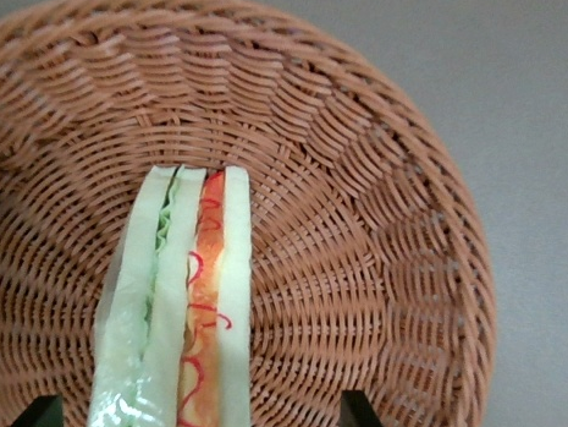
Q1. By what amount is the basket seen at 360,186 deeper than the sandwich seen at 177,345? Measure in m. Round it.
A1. Roughly 0.08 m

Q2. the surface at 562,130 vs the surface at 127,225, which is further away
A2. The surface at 562,130

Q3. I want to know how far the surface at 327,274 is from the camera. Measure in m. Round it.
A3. Roughly 0.24 m

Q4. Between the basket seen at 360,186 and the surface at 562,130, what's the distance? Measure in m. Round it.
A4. Roughly 0.12 m

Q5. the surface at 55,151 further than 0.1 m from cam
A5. Yes

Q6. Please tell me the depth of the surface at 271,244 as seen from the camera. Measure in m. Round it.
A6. Roughly 0.24 m

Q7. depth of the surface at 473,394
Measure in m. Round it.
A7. Roughly 0.21 m

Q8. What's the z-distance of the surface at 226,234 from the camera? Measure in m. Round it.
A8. Roughly 0.19 m

